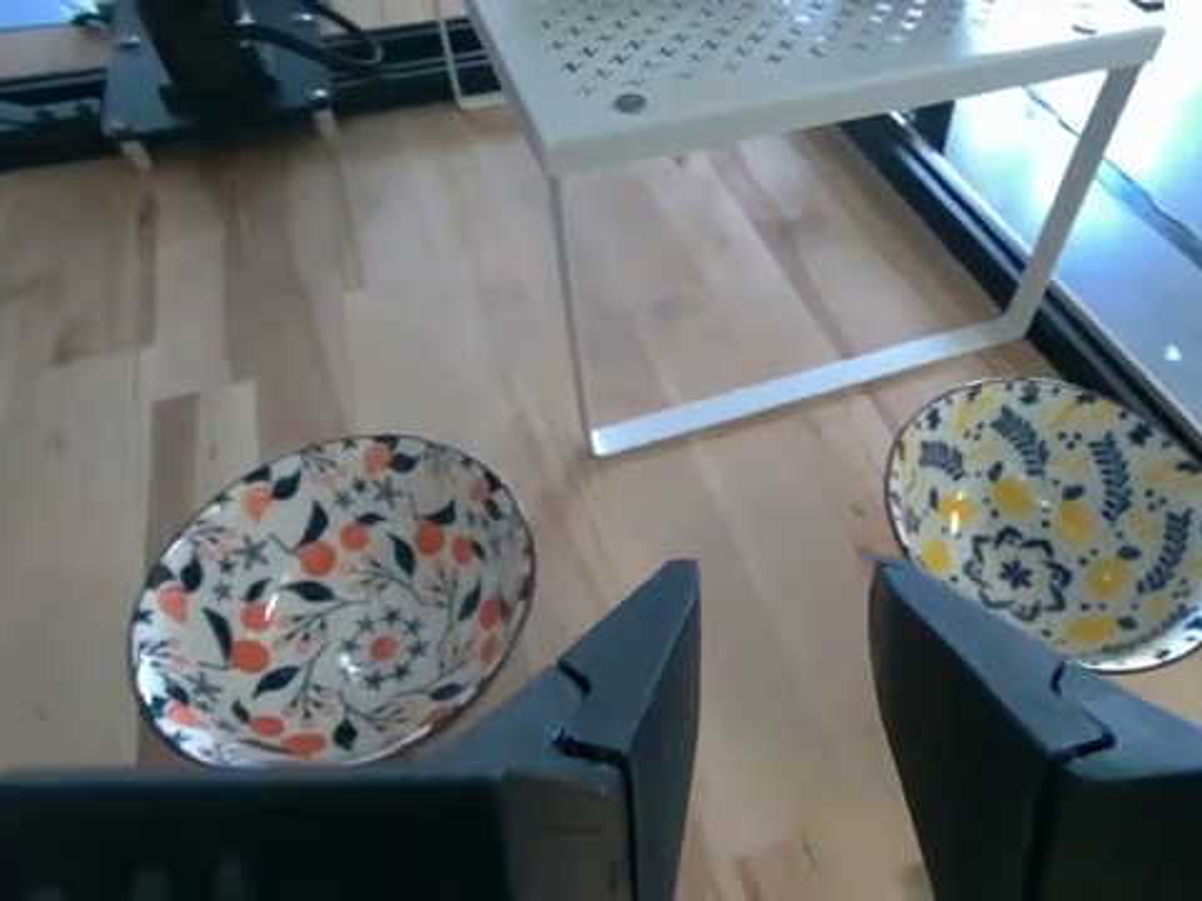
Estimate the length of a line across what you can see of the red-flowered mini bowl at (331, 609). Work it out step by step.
True span ≈ 11.7 cm
Edges: (137, 605), (530, 594)
Span in the image = √((530 − 137)² + (605 − 594)²) = 393 px
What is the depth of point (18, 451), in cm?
34.7
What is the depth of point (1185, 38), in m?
2.457
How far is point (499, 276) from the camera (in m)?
0.427
